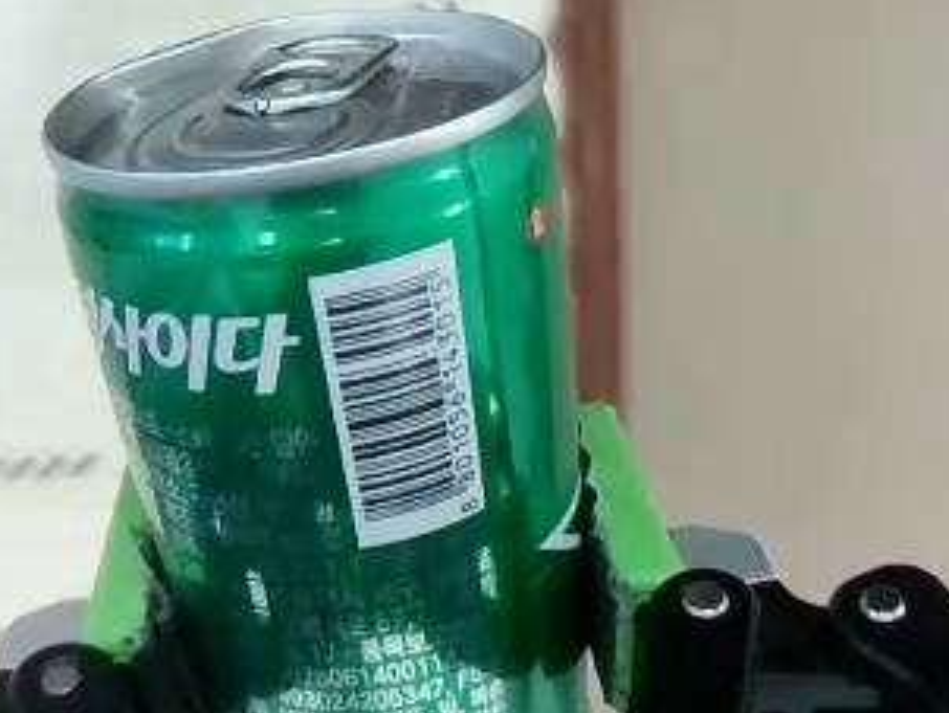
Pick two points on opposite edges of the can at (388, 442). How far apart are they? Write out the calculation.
Physical size ≈ 4.8 cm
Edge pixels: (134, 480), (578, 415)
Size in the image = sqrt((578 - 134)^2 + (480 - 415)^2) = 449 px
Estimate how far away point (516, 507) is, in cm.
11.4
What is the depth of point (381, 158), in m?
0.098
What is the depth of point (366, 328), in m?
0.101
